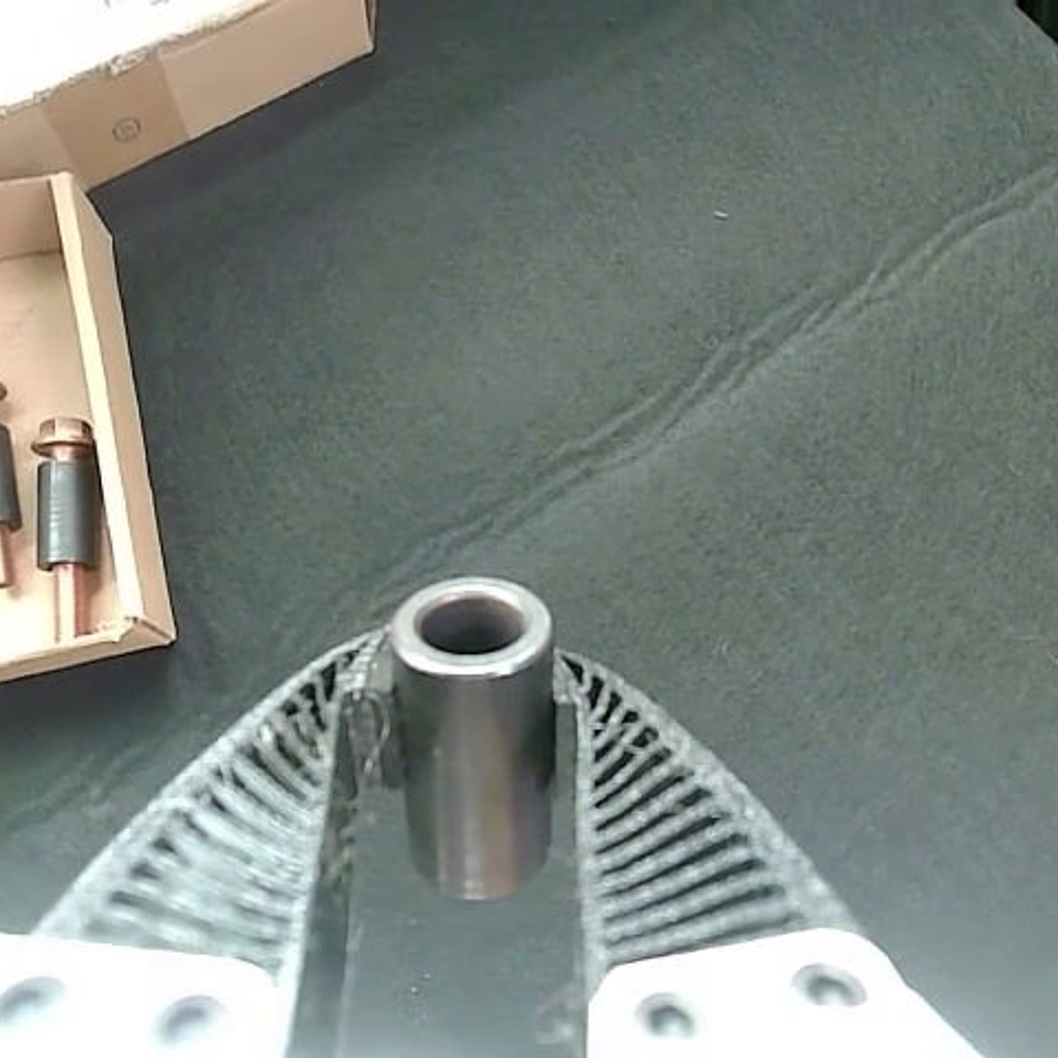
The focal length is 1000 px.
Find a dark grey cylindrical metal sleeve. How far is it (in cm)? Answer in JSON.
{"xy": [474, 772], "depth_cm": 11.9}
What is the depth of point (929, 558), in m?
0.34
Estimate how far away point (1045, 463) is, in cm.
34.6
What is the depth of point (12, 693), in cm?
31.9
